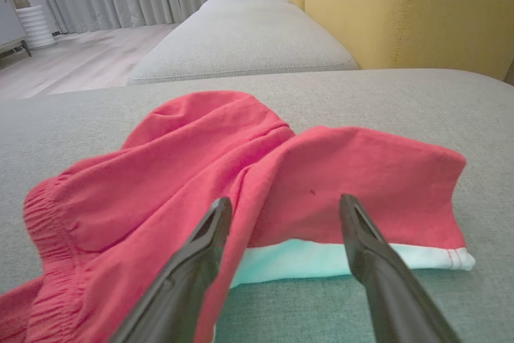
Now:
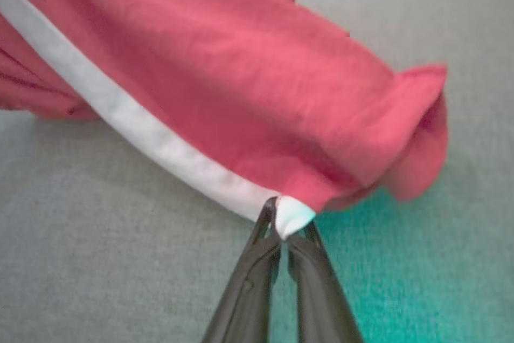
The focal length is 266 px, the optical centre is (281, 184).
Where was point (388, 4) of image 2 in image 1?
[305, 109]
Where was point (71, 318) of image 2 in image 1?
out of view
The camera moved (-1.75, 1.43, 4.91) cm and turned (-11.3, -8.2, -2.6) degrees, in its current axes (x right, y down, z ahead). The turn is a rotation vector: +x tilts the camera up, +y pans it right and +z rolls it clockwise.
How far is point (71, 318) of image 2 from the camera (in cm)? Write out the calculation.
In image 1: out of view, so can't triangulate
Estimated depth ≈ 10.7 cm
